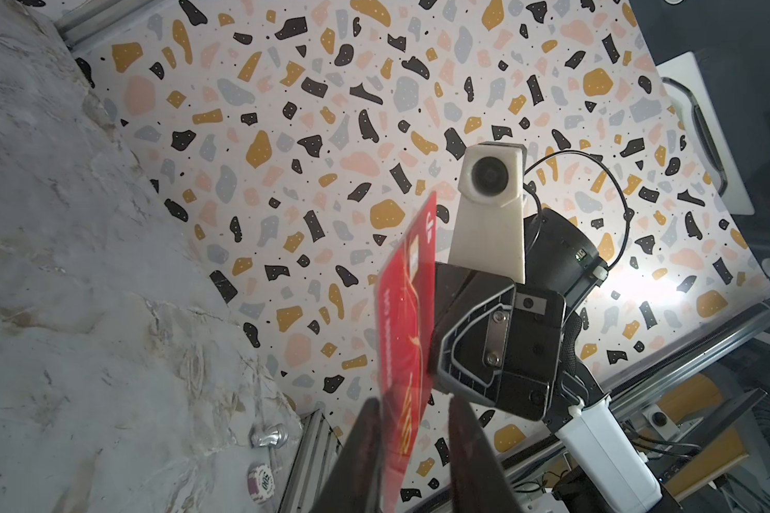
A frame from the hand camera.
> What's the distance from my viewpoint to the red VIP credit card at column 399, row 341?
4 inches.
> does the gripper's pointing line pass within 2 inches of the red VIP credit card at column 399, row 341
Yes.
